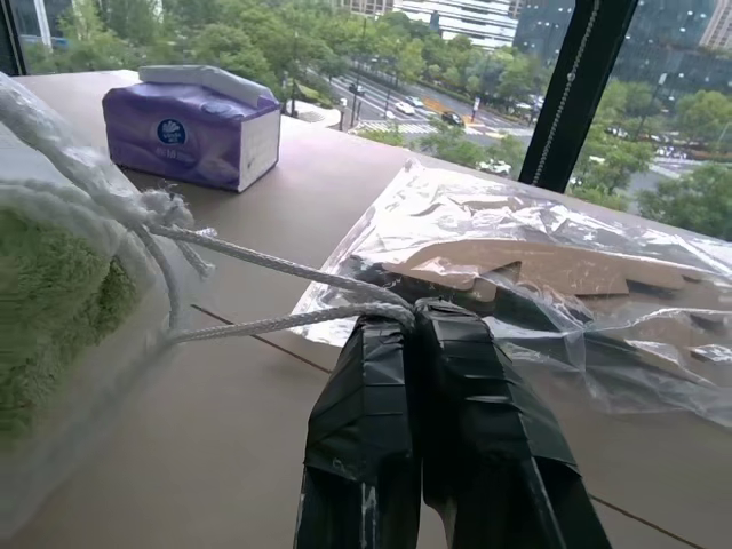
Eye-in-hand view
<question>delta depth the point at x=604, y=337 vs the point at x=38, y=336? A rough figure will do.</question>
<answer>0.10 metres farther.</answer>
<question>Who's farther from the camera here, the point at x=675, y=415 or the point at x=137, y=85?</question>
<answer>The point at x=137, y=85 is further away.</answer>
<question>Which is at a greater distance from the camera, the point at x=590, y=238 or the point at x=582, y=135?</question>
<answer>I'd go with the point at x=582, y=135.</answer>
